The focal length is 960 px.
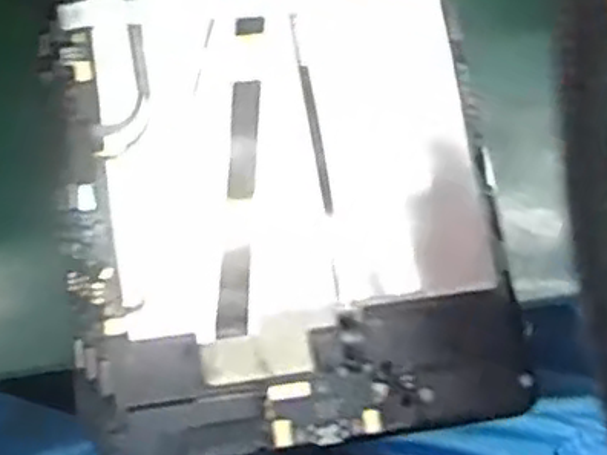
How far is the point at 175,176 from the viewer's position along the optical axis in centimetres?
34.0

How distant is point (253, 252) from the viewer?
1.108 ft

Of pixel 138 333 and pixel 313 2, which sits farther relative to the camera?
pixel 313 2

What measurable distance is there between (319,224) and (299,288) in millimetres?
25

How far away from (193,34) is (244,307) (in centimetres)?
10.3

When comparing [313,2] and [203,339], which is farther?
[313,2]

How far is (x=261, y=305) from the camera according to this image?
334mm

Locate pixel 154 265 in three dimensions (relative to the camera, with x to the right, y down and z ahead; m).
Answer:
(-0.052, 0.013, 0.333)

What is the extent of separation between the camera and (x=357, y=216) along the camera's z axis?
1.132 feet

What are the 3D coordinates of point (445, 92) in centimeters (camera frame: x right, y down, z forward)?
(5.2, -5.0, 35.6)

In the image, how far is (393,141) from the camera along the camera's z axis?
0.352m

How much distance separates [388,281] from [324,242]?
0.087 ft

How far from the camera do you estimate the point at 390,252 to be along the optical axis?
342mm

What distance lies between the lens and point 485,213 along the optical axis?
34.9 centimetres

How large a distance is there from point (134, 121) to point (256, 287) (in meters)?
0.075

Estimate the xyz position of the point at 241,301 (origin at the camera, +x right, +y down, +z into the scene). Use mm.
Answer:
(-22, 26, 334)

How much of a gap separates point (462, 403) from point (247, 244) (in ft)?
0.303

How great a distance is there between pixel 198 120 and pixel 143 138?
2.1 cm

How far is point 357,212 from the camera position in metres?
0.345

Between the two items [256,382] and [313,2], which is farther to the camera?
[313,2]

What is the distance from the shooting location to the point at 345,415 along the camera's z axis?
327mm
